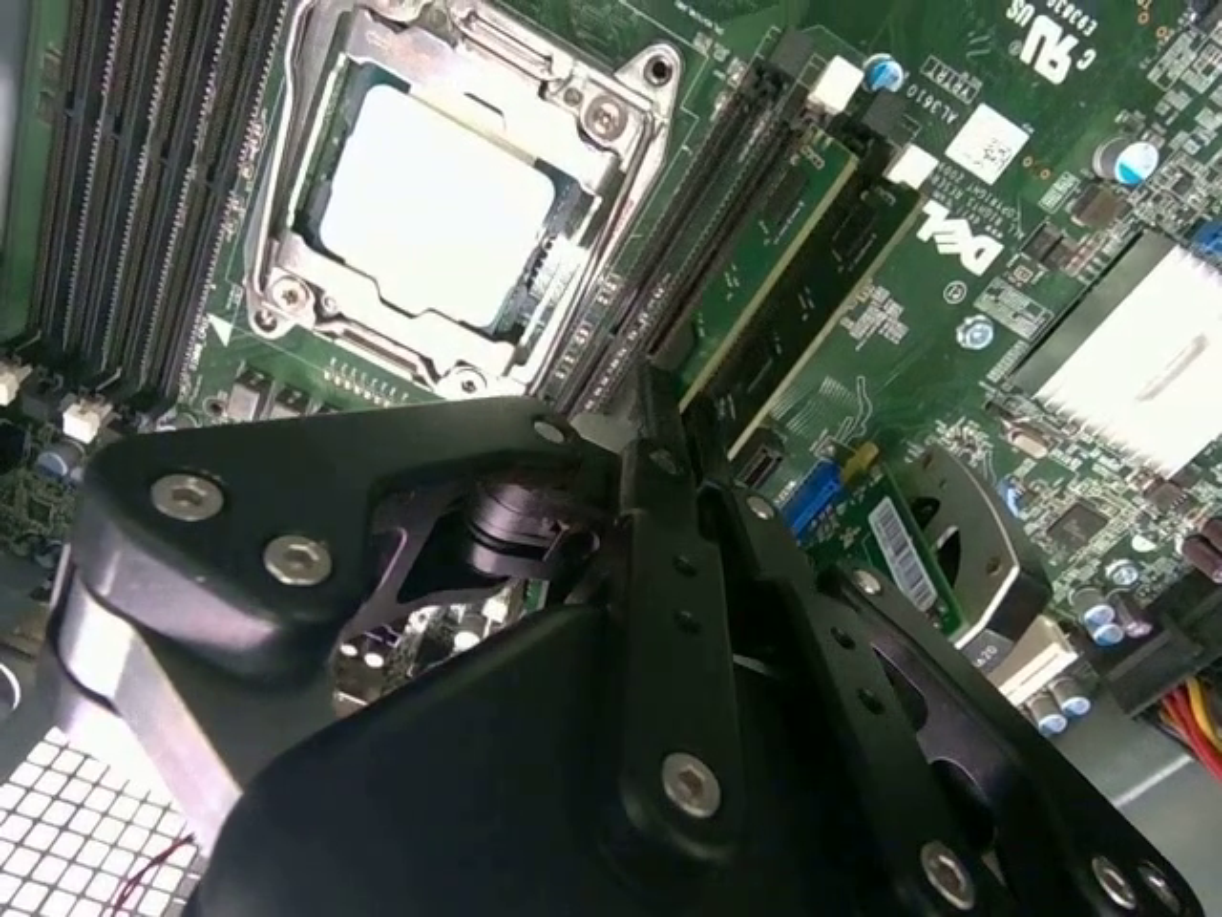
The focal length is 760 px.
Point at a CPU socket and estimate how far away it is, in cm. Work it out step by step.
Position in the image: (461, 172)
Endpoints: (272, 154), (623, 237)
Size in the image = √((623 − 272)² + (237 − 154)²) = 361 px
Real size ≈ 7.8 cm
Depth = focal length × real size ÷ size in the image = 760 × 7.8 ÷ 361 = 16.4 cm
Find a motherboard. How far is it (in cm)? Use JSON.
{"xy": [600, 191], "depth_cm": 16.1}
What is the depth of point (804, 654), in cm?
8.9
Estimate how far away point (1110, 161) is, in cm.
15.3
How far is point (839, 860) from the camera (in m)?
0.069
